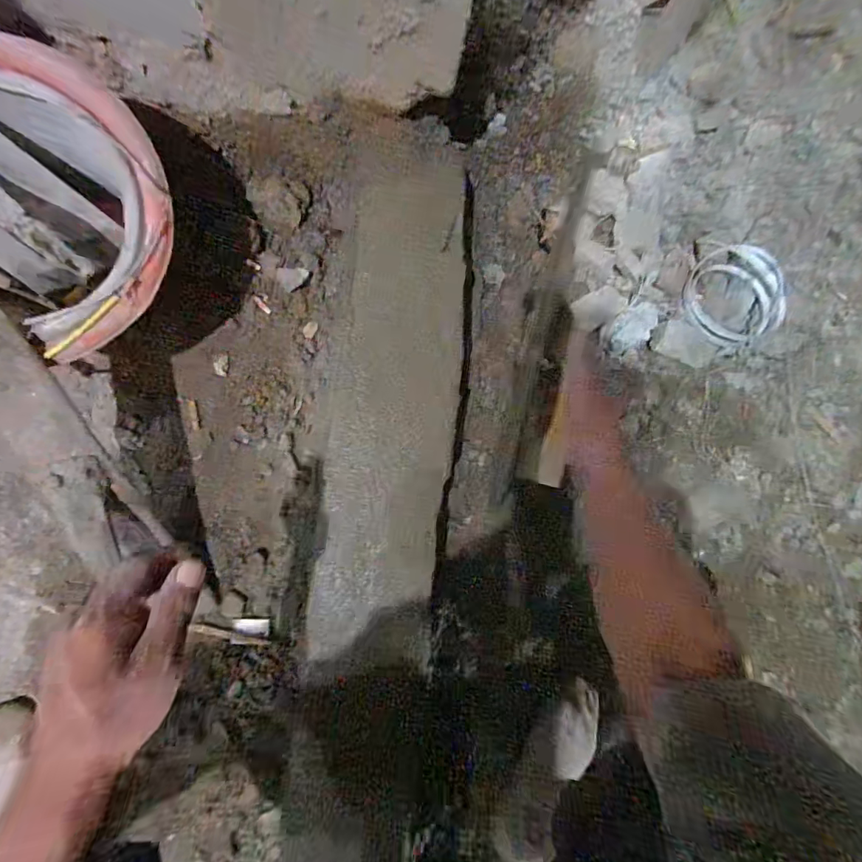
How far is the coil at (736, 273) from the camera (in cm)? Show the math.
Opposite edges: (733, 244), (733, 350)
True span ~ 15.7 cm
Span in pixels = 350 - 244 = 106 px
Focal length ~ 450 px
Depth = focal length * true span / span in pixels = 450 * 15.7 / 106 = 66.7 cm
